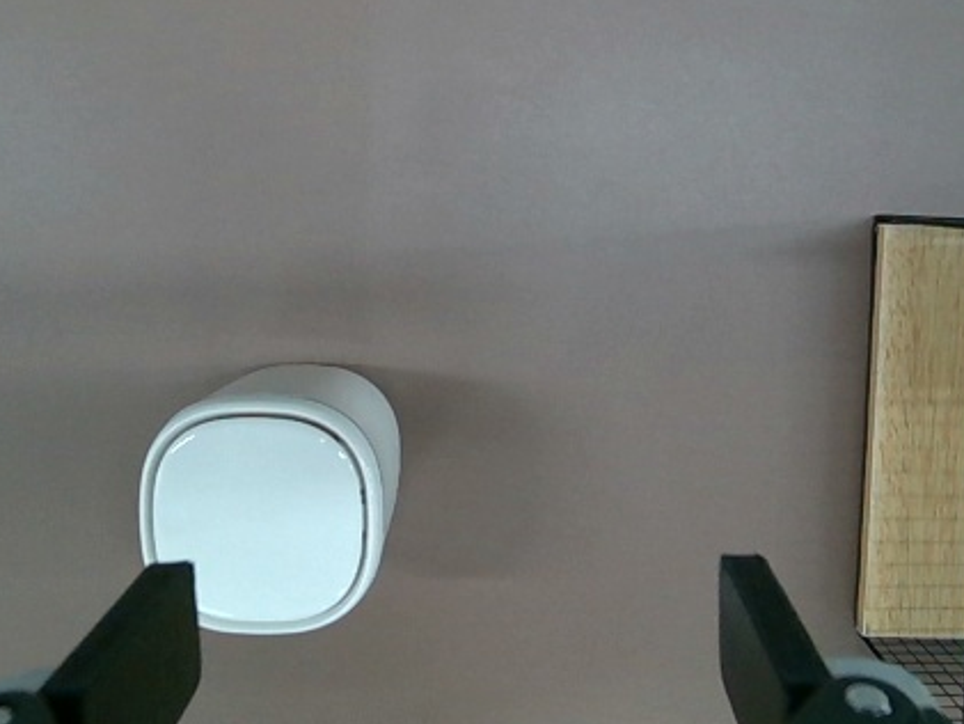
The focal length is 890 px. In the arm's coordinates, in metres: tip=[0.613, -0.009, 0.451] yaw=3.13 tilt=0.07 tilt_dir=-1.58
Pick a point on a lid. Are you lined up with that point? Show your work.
Lid: at (255, 498)
Going straight down, the gripper lands at: (513, 285)
Gap right in the image ≈ -0.138 m
Gap up in the image ≈ -0.098 m
Image right, in the arm's axes = (cos(yaw), sin(yaw)) = (cos(3.13), sin(3.13)) = (-1.000, 0.012)
Image up, in the arm's axes = (-sin(yaw), cos(yaw)) = (-0.012, -1.000)
Move = gap right · image right + gap up · image up = -0.138 · (-1.000, 0.012) + (-0.098) · (-0.012, -1.000) = (0.139, 0.096) m
New position = tip + move = (0.613, -0.009) + (0.139, 0.096) = (0.752, 0.087) m
Length of the move = √(0.139² + 0.096²) = 0.169 m
Lined up (within 0.02 m)? 0.169 ≥ 0.02, so no
